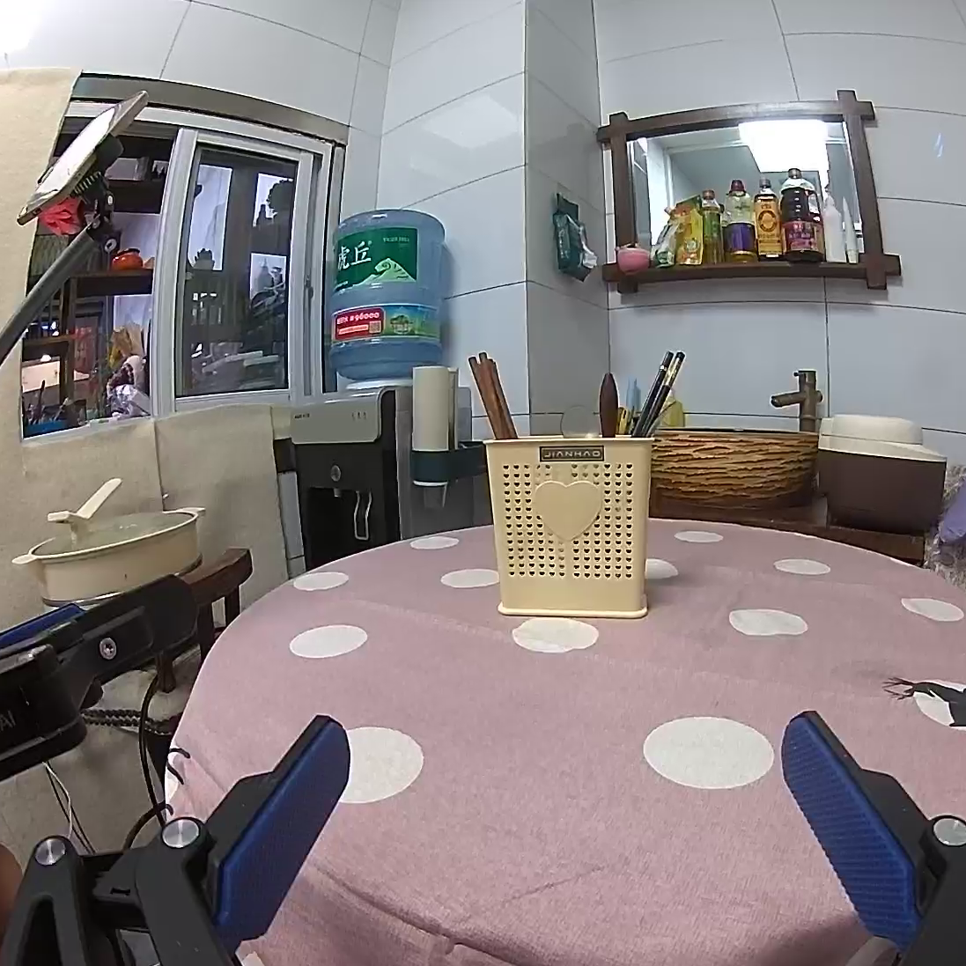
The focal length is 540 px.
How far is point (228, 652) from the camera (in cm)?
39.9
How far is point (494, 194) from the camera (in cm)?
102.8
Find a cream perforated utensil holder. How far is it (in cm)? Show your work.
Location: (574, 538)
Edges: (494, 526), (645, 528)
Apparent span = sqrt((645 - 494)**2 + (528 - 526)**2) = 151 px
Actual span ~ 12.9 cm
Distance = focal length * actual span / apparent span = 540 * 12.9 / 151 = 46.1 cm
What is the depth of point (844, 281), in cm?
106.5
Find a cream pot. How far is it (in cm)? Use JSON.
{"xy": [119, 547], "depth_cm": 50.7}
